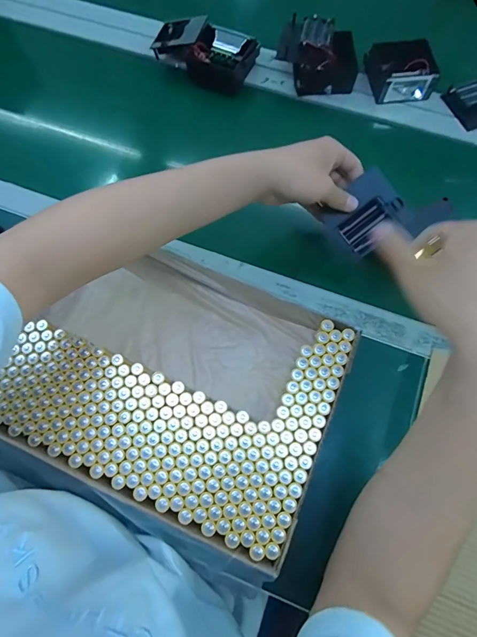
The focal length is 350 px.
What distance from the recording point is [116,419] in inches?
14.36

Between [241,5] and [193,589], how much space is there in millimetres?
1329

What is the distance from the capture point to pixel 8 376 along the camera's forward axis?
0.382 meters

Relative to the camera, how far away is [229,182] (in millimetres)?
358

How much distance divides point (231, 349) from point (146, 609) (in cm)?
25.2

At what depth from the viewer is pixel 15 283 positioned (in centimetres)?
30.9

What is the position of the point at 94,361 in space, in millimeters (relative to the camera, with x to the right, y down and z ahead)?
(-158, 47, 385)

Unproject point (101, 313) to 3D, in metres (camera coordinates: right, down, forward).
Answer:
(-0.176, -0.006, 0.450)

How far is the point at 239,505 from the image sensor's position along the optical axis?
0.337m

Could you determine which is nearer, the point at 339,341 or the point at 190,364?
the point at 339,341

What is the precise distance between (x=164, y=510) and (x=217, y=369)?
0.512 ft

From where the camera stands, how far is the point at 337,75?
1.816 ft

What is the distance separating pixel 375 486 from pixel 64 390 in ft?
1.054

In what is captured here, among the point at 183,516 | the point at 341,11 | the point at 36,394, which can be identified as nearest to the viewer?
the point at 183,516

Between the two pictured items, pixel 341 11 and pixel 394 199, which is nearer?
pixel 394 199

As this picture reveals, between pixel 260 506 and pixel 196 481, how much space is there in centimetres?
6.6

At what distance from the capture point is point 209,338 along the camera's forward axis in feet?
1.415

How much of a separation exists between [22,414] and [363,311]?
41.1cm

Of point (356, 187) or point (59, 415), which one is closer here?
point (59, 415)

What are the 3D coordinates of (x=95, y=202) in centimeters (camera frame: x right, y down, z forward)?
(-12.9, -10.5, 31.6)

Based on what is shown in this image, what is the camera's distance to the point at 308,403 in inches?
14.33

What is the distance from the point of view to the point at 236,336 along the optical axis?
1.414 ft

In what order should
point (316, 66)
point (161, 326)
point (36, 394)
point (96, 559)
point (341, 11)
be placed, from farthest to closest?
point (341, 11)
point (316, 66)
point (161, 326)
point (36, 394)
point (96, 559)
